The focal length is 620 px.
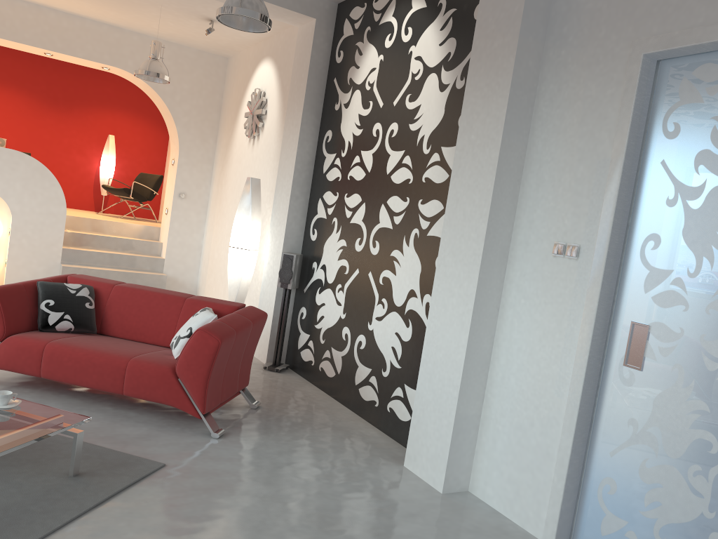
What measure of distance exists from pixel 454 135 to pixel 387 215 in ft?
2.92

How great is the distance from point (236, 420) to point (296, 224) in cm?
224

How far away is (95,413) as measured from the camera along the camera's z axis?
403 cm

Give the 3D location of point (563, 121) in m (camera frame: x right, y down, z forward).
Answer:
(1.11, -0.80, 3.36)

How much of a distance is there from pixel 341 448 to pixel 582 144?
93.9 inches

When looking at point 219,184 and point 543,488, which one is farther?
point 219,184

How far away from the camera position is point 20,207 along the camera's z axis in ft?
25.3

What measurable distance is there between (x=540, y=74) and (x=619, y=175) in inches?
34.5

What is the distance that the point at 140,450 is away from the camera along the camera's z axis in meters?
3.56

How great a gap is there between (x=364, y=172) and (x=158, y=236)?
4929 millimetres

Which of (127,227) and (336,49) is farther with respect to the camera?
(127,227)

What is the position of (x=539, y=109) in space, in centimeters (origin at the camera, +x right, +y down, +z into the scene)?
(102, -90, 352)

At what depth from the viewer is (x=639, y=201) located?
3.02 metres

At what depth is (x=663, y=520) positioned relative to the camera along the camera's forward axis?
2.76 m

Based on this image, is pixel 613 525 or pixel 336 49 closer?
pixel 613 525

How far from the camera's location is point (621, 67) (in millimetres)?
3074

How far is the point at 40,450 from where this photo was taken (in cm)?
335

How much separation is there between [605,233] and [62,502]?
9.33ft

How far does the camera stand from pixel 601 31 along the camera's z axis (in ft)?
10.5

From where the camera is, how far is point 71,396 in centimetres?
428

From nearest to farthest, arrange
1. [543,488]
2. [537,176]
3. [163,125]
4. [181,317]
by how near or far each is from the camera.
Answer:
[543,488], [537,176], [181,317], [163,125]

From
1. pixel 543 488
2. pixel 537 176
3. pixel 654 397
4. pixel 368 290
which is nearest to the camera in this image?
pixel 654 397

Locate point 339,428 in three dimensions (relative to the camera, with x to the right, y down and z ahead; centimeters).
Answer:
(-14, 115, 449)
